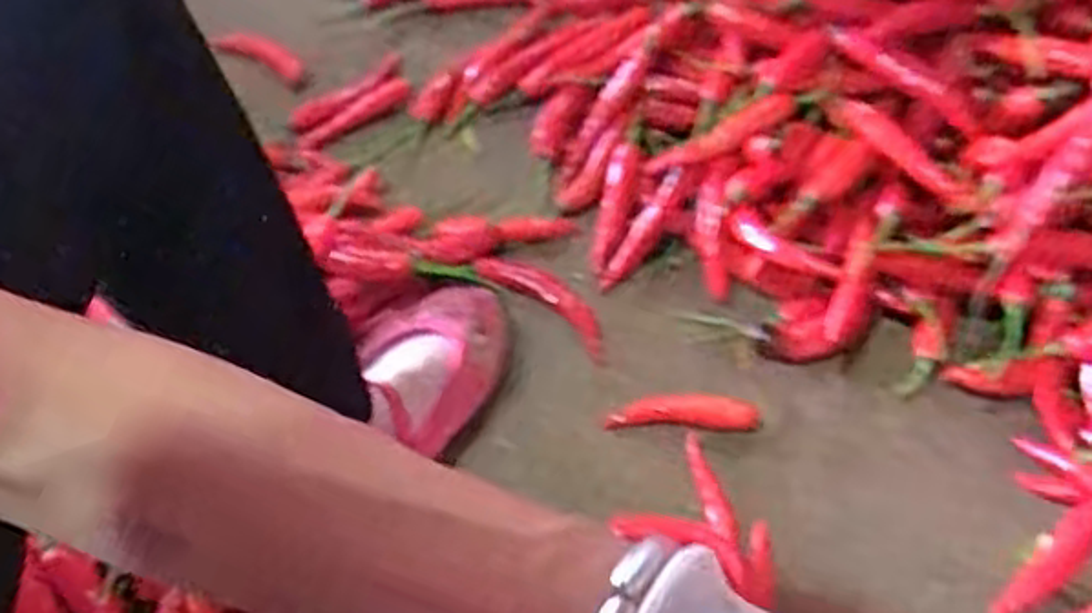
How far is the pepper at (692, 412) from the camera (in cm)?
73.2
